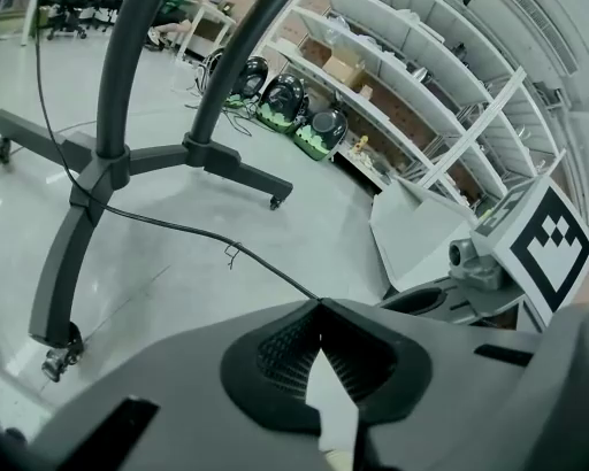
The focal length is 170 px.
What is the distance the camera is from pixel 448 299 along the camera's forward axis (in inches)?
3.87

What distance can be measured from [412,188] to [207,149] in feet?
3.73

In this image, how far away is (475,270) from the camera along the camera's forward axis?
0.08m

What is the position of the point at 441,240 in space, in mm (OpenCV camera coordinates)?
(478, 28, 458)

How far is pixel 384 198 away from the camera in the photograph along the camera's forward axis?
1.14 meters

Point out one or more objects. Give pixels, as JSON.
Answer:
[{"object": "black cable", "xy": [175, 226]}]

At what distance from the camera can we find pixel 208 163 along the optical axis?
15.45 inches

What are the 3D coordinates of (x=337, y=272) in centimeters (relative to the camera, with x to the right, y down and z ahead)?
(14.1, 12.6, 56.1)

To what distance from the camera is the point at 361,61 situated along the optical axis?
930 millimetres

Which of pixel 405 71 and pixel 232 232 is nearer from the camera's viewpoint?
pixel 232 232

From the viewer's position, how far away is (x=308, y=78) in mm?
1610

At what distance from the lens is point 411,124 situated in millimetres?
1488

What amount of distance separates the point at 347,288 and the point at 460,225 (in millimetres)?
423

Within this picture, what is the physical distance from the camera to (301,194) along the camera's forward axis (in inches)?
30.81

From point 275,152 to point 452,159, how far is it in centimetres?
146.4

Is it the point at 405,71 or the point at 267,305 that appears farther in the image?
the point at 405,71

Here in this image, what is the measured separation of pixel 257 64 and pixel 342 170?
1170mm

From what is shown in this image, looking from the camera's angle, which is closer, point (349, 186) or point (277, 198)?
point (277, 198)
